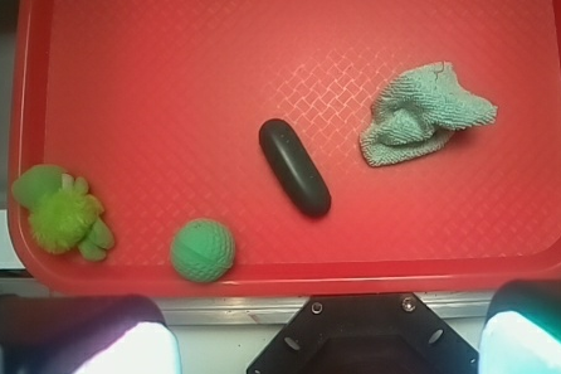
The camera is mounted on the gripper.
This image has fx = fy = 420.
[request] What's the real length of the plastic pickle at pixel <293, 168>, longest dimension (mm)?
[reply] 71 millimetres
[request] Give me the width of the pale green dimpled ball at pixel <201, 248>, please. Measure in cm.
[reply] 4 centimetres
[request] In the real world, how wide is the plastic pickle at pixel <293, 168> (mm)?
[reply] 25 millimetres
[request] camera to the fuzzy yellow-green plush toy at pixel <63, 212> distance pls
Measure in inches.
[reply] 10 inches
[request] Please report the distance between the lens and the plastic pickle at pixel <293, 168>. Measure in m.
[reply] 0.26 metres
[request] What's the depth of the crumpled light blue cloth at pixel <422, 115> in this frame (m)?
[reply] 0.25 metres
